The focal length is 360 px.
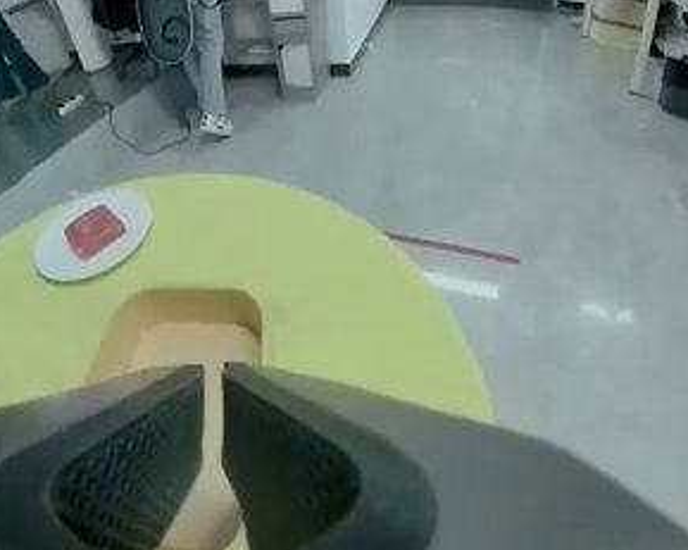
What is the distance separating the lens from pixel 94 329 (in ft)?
0.916

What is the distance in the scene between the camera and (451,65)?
2259 millimetres

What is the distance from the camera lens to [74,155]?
1342mm

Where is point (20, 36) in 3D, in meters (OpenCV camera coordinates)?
(-2.534, -1.891, 1.685)

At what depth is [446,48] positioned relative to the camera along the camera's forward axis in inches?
97.05

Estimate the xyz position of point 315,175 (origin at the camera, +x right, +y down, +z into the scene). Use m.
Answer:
(-0.113, -0.434, 1.555)

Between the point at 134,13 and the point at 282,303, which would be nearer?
the point at 282,303

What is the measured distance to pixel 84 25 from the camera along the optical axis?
1692mm

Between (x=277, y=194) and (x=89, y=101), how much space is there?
208.9 cm

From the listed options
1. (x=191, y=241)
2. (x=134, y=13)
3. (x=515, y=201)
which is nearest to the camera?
(x=191, y=241)

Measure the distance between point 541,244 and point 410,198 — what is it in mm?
502

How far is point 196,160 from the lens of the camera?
1.639 m

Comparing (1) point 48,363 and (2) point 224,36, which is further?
(2) point 224,36

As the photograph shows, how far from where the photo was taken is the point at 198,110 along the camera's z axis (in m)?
1.980

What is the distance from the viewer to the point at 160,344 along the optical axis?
0.845 feet

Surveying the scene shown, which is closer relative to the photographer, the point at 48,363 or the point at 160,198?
the point at 48,363

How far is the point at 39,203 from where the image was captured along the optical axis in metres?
1.218

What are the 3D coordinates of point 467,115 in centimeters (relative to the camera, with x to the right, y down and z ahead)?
(68.8, -79.5, 183.3)

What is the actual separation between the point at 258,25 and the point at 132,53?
1.076 metres

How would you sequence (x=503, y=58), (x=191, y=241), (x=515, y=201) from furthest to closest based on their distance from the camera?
(x=503, y=58), (x=515, y=201), (x=191, y=241)

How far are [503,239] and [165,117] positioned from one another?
1938 millimetres

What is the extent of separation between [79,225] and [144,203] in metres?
0.082

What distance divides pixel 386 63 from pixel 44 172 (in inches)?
90.32
